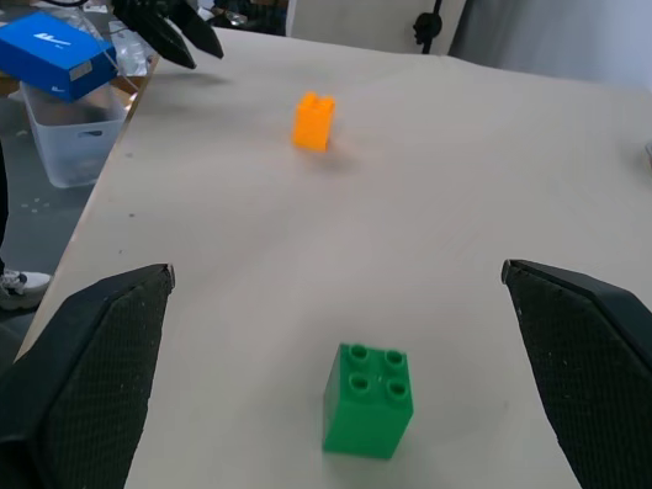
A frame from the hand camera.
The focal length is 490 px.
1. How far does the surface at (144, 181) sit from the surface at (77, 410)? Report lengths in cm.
33.3
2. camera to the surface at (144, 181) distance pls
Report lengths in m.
0.368
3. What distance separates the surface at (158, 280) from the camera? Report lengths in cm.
9.6
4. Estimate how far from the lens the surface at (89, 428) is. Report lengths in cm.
6.3
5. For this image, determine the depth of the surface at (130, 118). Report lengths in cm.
44.0
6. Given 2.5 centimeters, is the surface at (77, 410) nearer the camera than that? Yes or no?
No.
